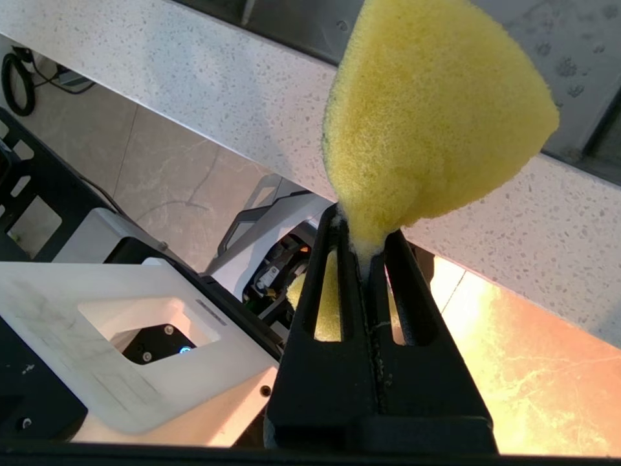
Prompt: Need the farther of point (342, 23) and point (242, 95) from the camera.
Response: point (342, 23)

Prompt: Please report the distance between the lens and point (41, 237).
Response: ~49.0 centimeters

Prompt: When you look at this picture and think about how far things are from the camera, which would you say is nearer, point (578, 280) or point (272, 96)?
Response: point (578, 280)

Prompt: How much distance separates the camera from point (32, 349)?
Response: ~20.8 centimeters

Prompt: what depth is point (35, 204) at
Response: ~49.7 centimeters

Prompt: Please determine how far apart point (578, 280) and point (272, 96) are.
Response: ~28.0 centimeters

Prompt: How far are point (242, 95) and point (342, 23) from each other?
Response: ~25.3 centimeters

